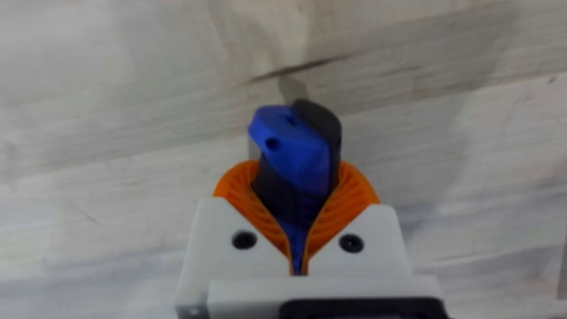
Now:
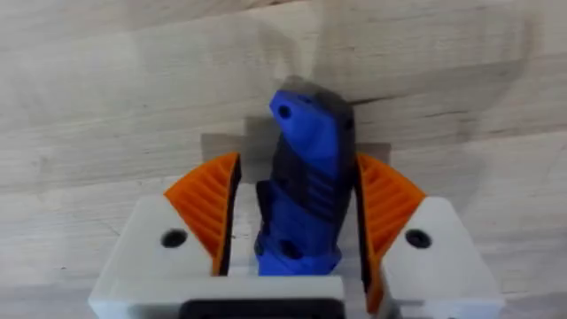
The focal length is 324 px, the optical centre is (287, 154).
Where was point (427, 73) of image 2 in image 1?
[377, 31]
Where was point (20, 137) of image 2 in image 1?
out of view
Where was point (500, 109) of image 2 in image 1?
[454, 62]
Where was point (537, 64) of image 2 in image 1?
[484, 13]
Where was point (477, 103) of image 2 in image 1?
[429, 57]
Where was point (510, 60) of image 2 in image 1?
[457, 11]
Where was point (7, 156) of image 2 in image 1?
out of view
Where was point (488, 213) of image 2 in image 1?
[454, 170]
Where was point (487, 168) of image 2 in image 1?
[448, 124]
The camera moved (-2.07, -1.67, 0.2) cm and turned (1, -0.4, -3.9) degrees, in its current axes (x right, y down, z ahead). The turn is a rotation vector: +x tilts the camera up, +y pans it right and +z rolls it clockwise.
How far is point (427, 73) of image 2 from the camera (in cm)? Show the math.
Same point in image 1: (377, 31)
Lens distortion: small
Without the rotation = (377, 31) rotated by (-1, 0.4, 3.9) degrees = (387, 44)
Shift in x = 387 - 427 = -40 px
Pixels from centre = 387 - 287 = 100 px
Depth = (focal length × move right - pixels from centre × move ahead) / shift = (324 × (-2.07) - 100 × 0.2) / (-40) = (-670.68 - 20) / (-40) = -690.68 / (-40) = 17.3 cm
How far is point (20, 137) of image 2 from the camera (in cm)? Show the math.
Same point in image 1: out of view, so can't triangulate
Depth ≈ 20.1 cm
